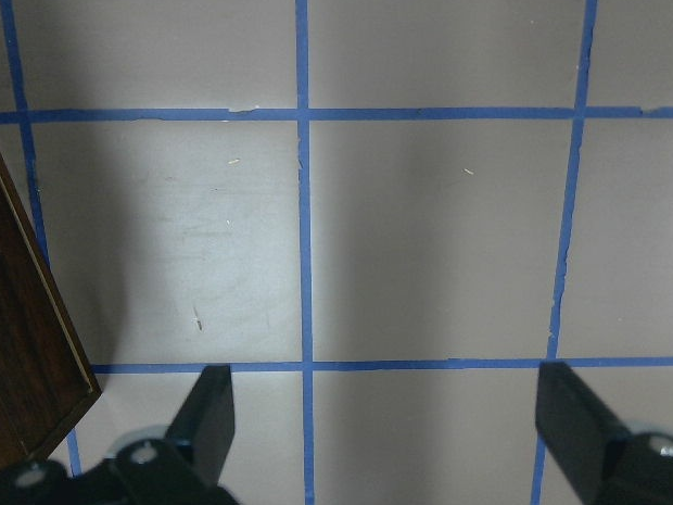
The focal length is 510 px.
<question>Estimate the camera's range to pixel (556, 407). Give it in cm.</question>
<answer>Around 12.9 centimetres.</answer>
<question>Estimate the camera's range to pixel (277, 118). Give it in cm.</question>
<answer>Around 43.2 centimetres.</answer>
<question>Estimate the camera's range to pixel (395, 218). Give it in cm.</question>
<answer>Around 45.4 centimetres.</answer>
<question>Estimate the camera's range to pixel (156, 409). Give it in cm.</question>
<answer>Around 50.1 centimetres.</answer>
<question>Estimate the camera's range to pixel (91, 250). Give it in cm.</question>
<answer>Around 46.0 centimetres.</answer>
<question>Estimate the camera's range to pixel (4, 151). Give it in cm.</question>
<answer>Around 43.7 centimetres.</answer>
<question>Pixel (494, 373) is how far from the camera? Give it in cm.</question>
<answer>Around 49.3 centimetres.</answer>
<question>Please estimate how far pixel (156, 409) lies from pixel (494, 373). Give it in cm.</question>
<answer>Around 33.3 centimetres.</answer>
